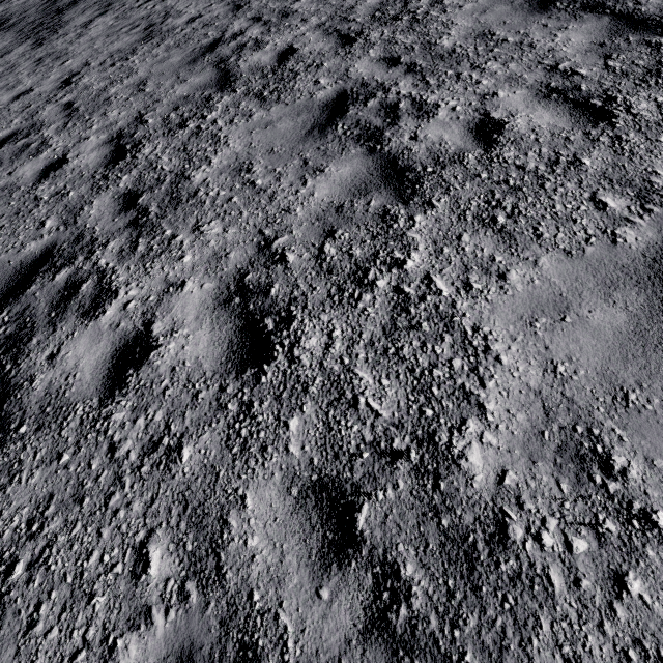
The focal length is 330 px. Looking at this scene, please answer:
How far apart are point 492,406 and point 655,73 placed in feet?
14.5

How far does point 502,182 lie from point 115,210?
4.19 metres

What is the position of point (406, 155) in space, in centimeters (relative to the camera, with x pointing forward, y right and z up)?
(351, 80, 186)

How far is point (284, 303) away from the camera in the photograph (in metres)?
2.70

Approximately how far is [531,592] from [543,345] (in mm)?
1359

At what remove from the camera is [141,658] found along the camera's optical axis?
163cm

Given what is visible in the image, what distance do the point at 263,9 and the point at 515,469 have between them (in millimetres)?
9735

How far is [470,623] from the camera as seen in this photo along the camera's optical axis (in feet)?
4.96

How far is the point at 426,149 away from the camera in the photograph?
351cm

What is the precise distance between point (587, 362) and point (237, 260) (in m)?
2.79

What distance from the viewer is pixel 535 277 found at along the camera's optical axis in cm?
245

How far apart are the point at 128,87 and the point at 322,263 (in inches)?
243

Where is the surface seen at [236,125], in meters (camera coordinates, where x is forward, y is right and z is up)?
(4.53, -1.30, 2.81)

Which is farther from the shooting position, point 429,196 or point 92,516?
point 429,196

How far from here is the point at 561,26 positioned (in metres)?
4.53

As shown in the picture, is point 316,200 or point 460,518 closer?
point 460,518

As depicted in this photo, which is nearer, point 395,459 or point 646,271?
point 395,459

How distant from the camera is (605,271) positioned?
2383 millimetres

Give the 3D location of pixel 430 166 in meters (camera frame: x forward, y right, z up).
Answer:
(3.35, 1.00, 1.67)

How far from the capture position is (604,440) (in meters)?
1.82

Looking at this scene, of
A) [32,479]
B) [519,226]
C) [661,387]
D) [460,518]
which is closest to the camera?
[460,518]

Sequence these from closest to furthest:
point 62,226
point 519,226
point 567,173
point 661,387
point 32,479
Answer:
point 661,387 < point 32,479 < point 519,226 < point 567,173 < point 62,226

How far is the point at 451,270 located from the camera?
2.61 meters
